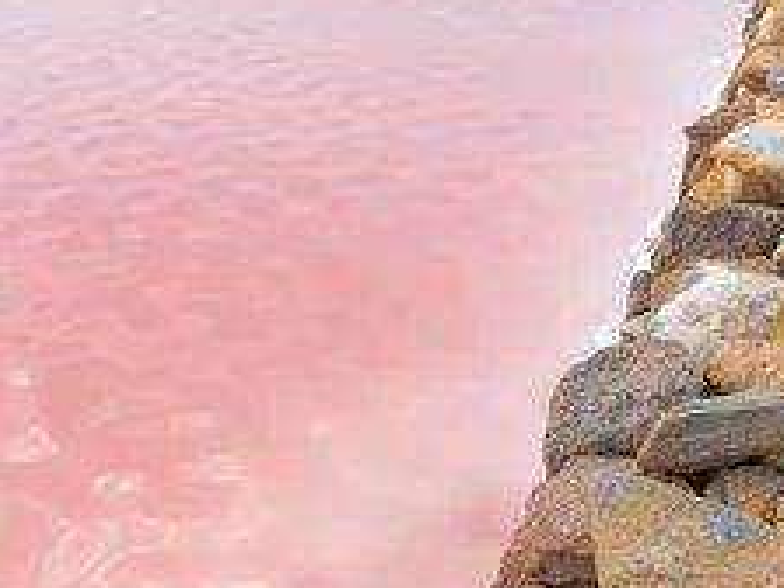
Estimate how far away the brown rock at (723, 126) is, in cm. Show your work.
Endpoints: (687, 155), (753, 99)
Actual size ≈ 38.5 cm
Size in pixels = √((753 - 687)² + (155 - 99)²) = 87 px
Focal length ≈ 1410 px
Depth = focal length · actual size / size in pixels = 1410 · 38.5 / 87 = 624.0 cm
